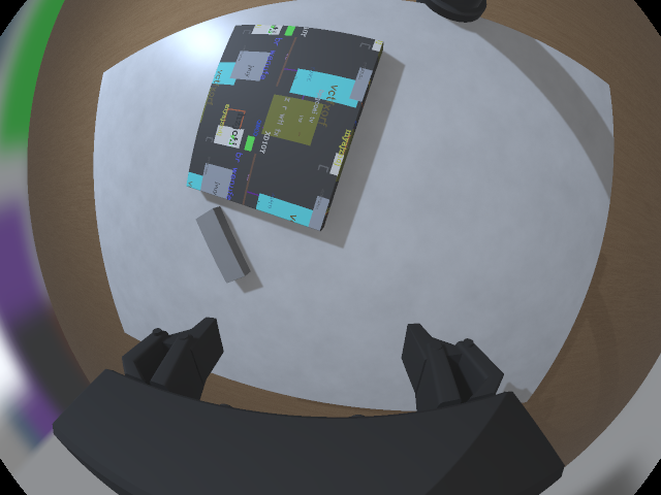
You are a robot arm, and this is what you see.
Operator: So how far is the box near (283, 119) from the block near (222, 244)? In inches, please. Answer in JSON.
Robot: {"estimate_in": 6.9}
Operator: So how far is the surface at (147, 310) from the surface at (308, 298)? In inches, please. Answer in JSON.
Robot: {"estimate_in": 14.5}
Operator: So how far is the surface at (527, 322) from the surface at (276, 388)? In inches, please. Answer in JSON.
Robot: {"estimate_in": 17.5}
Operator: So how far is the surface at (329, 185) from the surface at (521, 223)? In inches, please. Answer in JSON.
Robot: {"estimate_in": 9.8}
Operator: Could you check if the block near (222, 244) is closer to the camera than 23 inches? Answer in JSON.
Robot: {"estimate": true}
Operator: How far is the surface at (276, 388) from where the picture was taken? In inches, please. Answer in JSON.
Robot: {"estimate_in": 15.4}
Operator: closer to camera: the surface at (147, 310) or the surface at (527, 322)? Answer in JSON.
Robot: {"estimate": "surface at (527, 322)"}
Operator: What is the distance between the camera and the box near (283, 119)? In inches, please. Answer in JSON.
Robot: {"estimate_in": 9.4}
